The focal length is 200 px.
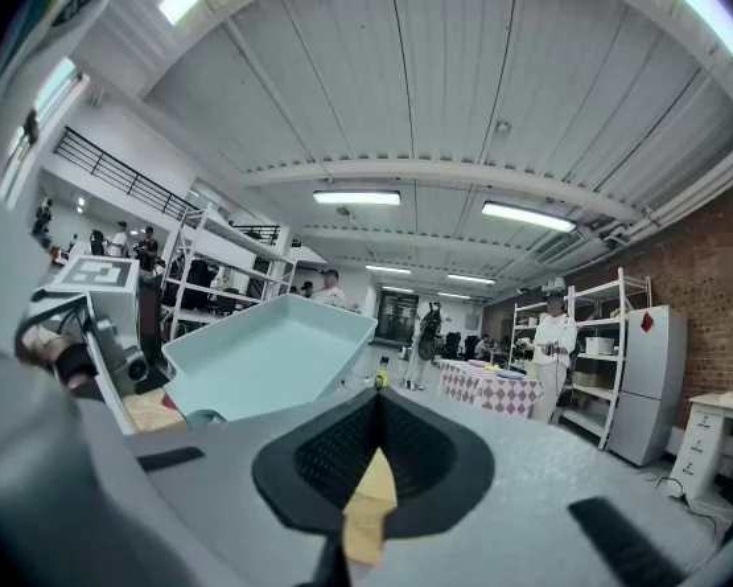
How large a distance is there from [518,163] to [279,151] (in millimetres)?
2939

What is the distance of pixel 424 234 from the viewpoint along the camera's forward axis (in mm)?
3847

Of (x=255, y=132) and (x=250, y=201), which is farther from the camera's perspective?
(x=250, y=201)

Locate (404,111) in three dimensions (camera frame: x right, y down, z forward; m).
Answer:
(0.333, -1.690, 1.433)

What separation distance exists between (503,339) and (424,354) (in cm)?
301.4

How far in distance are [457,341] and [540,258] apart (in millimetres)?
3204

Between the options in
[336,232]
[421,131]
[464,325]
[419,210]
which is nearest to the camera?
[421,131]

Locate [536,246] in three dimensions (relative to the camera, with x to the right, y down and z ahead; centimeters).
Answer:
(314.1, -86.6, 290.0)

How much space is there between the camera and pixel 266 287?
3.861m

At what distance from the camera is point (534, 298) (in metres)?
3.796

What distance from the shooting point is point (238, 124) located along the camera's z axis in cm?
176.9

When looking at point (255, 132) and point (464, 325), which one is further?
point (464, 325)

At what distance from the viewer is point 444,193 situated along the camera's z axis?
2.485 m

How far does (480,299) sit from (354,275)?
3.840 metres

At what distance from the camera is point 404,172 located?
6.575 ft

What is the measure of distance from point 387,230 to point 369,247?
3.352 ft

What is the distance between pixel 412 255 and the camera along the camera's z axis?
16.409 feet

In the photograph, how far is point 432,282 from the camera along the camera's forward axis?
548.1cm

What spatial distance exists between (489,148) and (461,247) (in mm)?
2311

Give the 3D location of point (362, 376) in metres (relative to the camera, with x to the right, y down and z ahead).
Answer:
(-0.086, 1.583, 3.652)

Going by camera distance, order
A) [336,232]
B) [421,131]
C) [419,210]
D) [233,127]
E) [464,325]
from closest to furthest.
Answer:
[421,131]
[233,127]
[419,210]
[336,232]
[464,325]

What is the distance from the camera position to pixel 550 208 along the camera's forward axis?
6.449 ft
